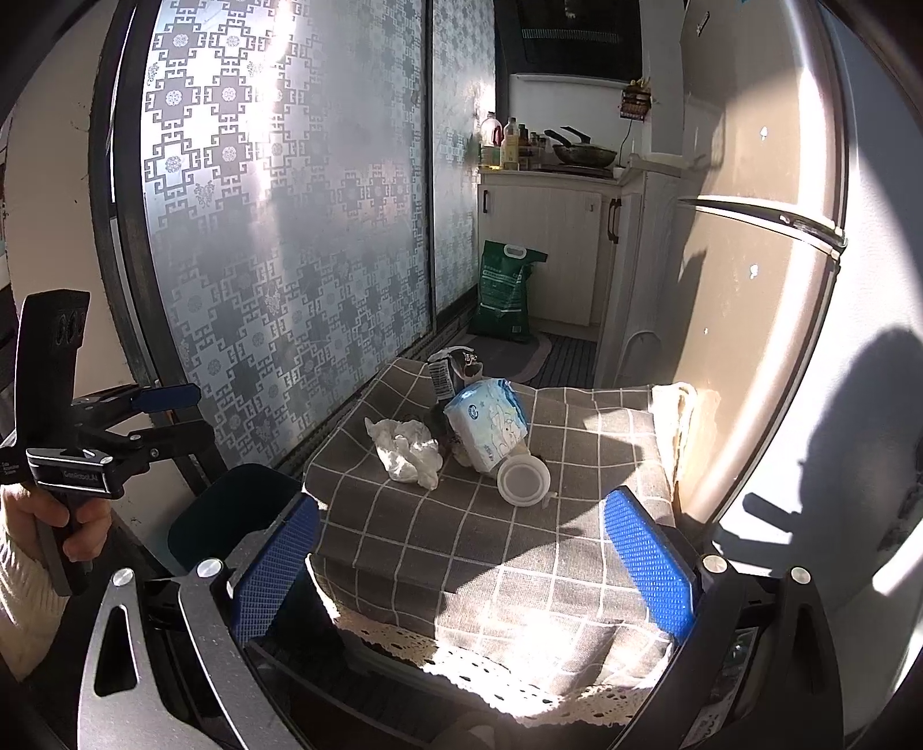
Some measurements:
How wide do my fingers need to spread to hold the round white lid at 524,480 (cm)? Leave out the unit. 4.0
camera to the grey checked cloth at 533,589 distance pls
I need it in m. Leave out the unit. 0.184
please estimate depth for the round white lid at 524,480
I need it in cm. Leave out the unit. 25.7
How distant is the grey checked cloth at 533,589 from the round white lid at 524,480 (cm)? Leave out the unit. 9.0
